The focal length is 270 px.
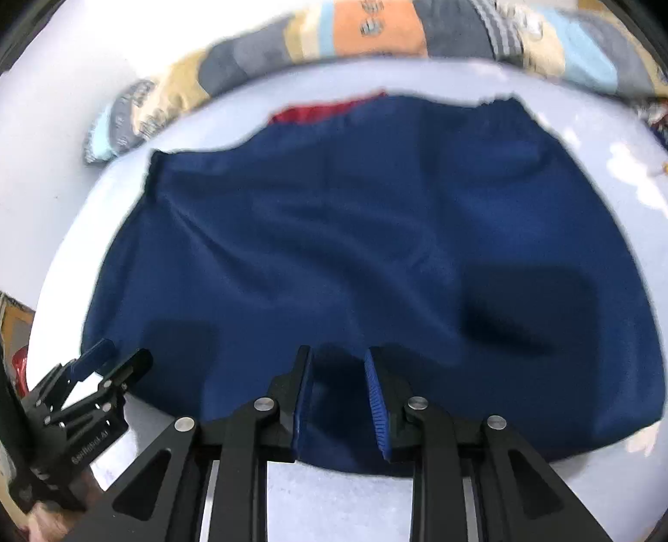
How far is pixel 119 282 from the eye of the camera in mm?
218

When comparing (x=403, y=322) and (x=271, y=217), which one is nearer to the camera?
(x=403, y=322)

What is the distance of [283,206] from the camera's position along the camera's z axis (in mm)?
184

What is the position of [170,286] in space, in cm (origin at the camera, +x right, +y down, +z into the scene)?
(-13.7, 1.2, 19.1)

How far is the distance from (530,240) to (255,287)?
17.0 centimetres

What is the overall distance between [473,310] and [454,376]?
3.4 cm

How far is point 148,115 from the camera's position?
1.516 feet

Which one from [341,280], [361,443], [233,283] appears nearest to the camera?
[361,443]

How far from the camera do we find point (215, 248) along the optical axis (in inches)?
7.37

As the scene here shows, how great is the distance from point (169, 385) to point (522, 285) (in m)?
0.232

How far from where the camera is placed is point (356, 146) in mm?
189

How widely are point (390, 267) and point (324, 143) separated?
129 mm

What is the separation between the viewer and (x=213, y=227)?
7.77 inches

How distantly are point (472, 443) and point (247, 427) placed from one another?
0.066 m

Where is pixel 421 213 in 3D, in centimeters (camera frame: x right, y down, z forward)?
(5.2, -3.5, 15.0)

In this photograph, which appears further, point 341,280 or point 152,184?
point 152,184

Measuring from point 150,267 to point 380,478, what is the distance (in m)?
0.259

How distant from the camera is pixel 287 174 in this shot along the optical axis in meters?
0.200

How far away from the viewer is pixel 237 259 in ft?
0.575

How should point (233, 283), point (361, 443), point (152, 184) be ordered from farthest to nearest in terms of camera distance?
point (152, 184)
point (233, 283)
point (361, 443)

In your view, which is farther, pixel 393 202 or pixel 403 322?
pixel 393 202

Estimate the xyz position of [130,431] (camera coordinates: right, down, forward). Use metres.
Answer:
(-0.184, 0.141, 0.151)

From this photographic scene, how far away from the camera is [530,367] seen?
0.320 ft
